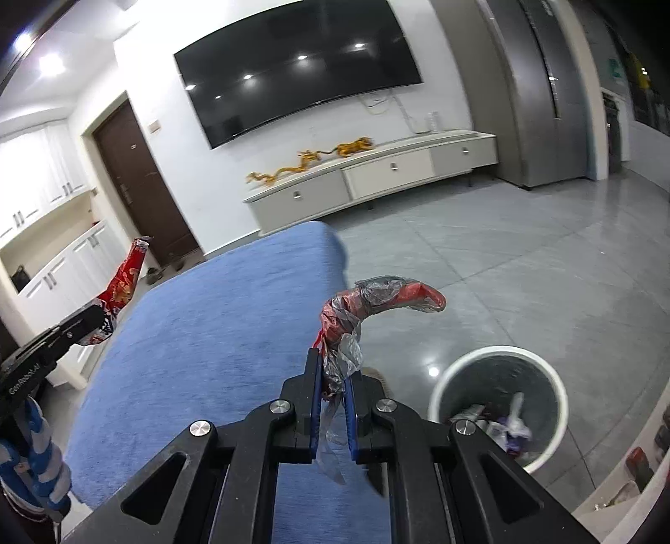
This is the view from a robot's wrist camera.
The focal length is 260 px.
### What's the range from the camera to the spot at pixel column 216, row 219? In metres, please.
about 1.78 m

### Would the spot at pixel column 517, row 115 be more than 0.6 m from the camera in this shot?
yep

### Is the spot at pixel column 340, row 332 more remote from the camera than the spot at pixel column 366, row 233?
nope

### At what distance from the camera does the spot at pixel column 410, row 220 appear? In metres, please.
about 1.44 m

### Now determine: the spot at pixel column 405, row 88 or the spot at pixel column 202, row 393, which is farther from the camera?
the spot at pixel column 405, row 88

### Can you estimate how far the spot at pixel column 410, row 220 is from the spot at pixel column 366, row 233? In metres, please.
about 0.28 m

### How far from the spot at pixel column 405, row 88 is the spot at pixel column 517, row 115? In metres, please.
about 0.82 m

